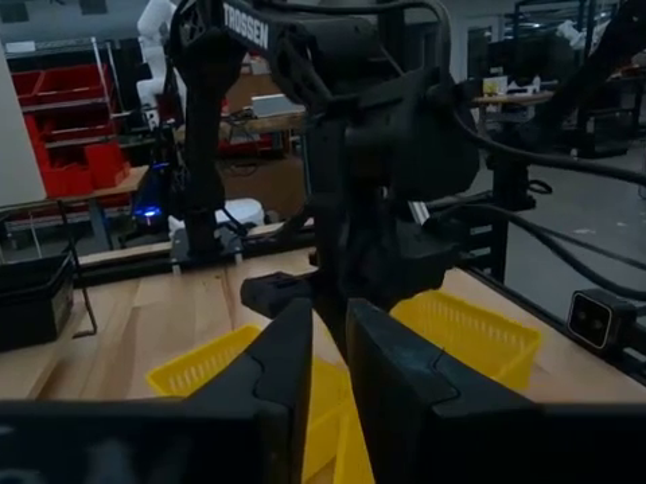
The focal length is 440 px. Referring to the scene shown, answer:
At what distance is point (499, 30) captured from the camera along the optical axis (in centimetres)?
399.2

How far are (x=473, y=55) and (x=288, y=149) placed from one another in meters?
2.39

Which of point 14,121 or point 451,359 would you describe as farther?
point 14,121

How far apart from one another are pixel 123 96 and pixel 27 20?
947 millimetres

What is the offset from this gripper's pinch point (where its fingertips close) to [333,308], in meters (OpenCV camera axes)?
(0.004, 0.030, 0.217)

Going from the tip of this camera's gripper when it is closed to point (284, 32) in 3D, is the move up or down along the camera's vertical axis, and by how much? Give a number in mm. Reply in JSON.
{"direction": "up", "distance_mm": 171}

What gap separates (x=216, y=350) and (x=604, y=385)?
1.120 ft

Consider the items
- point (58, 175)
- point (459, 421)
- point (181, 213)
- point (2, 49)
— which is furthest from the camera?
point (58, 175)

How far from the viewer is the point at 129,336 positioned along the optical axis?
53.4cm

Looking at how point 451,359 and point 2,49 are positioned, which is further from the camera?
point 2,49

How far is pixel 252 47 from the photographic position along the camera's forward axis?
0.39m

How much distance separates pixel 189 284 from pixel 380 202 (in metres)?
0.45

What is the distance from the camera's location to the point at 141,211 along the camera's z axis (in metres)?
3.21

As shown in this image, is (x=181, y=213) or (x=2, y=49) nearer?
(x=2, y=49)

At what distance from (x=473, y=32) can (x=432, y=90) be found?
441.5 cm

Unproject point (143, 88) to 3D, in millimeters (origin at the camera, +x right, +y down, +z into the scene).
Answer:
(-1049, -897, 2475)

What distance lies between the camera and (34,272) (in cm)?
51.6

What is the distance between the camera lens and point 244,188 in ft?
8.55

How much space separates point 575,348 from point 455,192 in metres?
0.28

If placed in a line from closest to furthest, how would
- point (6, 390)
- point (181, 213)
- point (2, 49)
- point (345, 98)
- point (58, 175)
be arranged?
point (345, 98), point (6, 390), point (2, 49), point (181, 213), point (58, 175)

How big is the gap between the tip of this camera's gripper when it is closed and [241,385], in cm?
5.0

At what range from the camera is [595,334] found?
0.42 m

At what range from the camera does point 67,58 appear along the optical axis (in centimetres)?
364.8

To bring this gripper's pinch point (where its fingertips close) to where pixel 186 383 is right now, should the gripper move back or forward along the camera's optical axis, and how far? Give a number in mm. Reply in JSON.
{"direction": "forward", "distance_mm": 254}

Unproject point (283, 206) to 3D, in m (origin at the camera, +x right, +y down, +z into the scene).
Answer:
(-0.244, -0.214, 2.626)

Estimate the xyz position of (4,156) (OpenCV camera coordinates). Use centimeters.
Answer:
(-41.7, -11.2, 54.3)

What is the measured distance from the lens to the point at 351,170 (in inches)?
11.87
